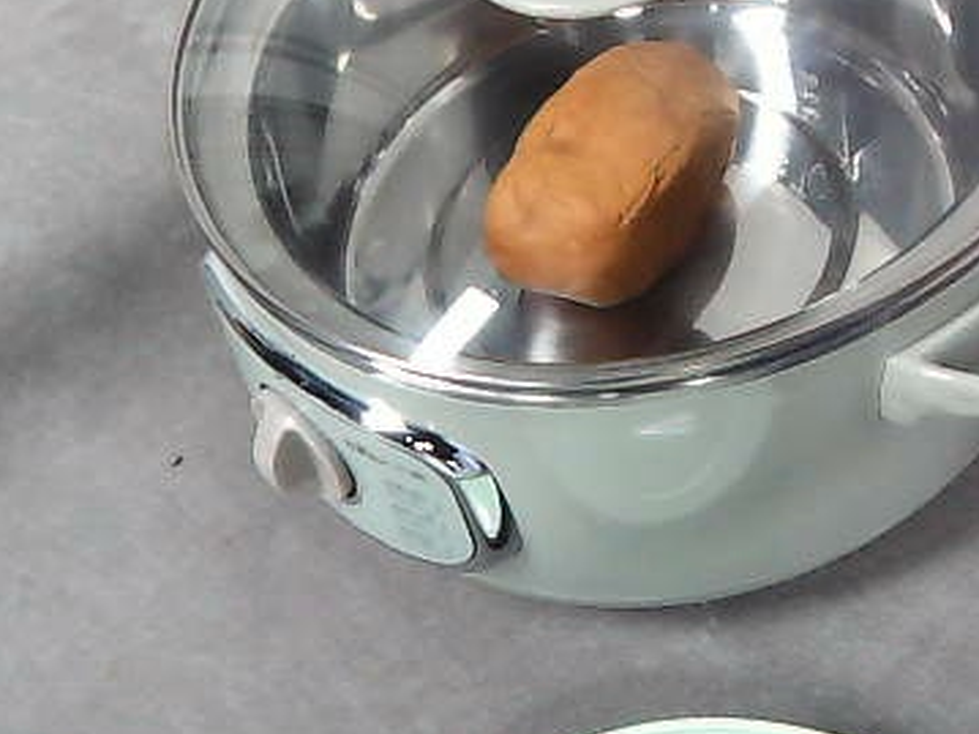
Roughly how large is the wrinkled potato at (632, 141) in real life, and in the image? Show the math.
Actual span ~ 8.3 cm
Edge pixels: (552, 293), (684, 45)
Span in pixels = sqrt((684 - 552)**2 + (293 - 45)**2) = 281 px
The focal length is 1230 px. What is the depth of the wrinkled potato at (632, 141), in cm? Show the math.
Distance from the camera = focal length * actual span / span in pixels = 1230 * 8.3 / 281 = 36.3 cm
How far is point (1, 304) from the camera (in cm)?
52.7
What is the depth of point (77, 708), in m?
0.43
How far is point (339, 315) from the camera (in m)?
0.31
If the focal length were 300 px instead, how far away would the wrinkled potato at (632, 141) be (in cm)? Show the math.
Distance from the camera = focal length * actual span / span in pixels = 300 * 8.3 / 281 = 8.9 cm
